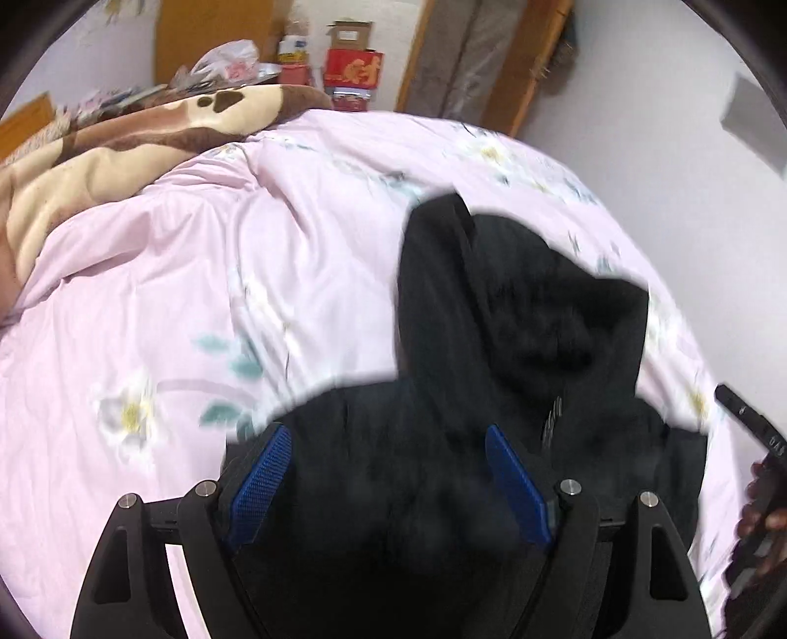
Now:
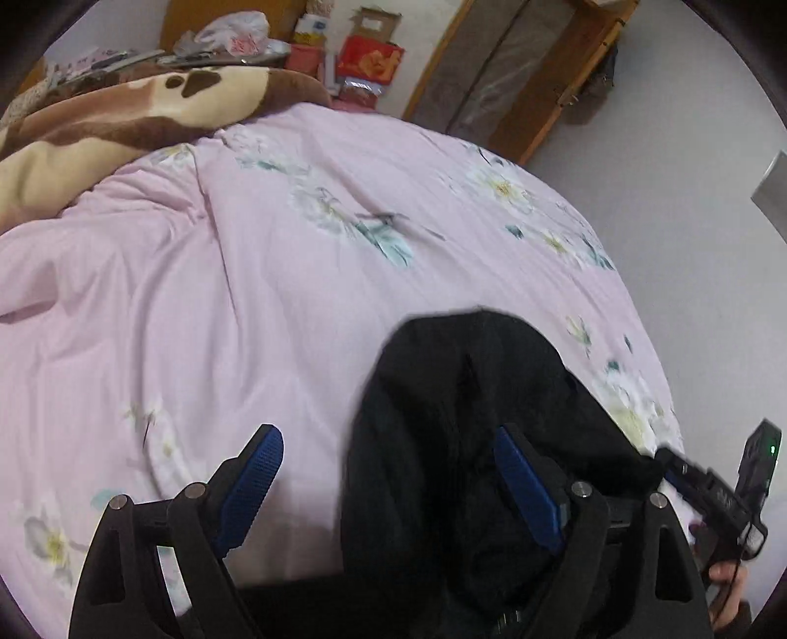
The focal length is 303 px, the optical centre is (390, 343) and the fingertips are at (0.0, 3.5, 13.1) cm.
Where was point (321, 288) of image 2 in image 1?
[362, 208]
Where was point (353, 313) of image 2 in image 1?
[388, 220]
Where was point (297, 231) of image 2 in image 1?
[338, 180]
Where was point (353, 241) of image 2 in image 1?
[378, 185]
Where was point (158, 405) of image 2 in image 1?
[252, 281]
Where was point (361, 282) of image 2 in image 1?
[390, 204]
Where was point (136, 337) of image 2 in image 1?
[231, 246]
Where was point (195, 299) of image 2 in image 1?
[272, 224]
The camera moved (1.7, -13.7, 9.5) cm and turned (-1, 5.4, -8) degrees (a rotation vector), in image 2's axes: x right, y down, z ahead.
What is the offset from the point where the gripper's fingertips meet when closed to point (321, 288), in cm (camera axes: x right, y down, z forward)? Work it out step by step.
Match in image 1: (362, 208)
Lens distortion: too large to triangulate
Depth by eye ≈ 26.4 cm
Right of the camera ≈ -6.2 cm
Down from the camera ≈ -4.9 cm
From the fingertips = (right, down, depth) − fingertips = (-6.2, -4.9, 26.4) − (0.0, 3.5, 13.1) = (-6.2, -8.4, 13.3) cm
Between the fingers? no
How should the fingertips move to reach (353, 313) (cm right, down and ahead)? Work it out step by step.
Match in image 1: (388, 220)
Lens distortion: too large to triangulate
Depth by eye ≈ 26.6 cm
Right of the camera = (x − centre x) × depth / focal length = (353 − 390) × 26.6 / 303 = -3.2 cm
Down from the camera = (y − centre y) × depth / focal length = (313 − 343) × 26.6 / 303 = -2.6 cm
From the fingertips = (right, down, depth) − fingertips = (-3.2, -2.6, 26.6) − (0.0, 3.5, 13.1) = (-3.2, -6.1, 13.5) cm
Between the fingers? no
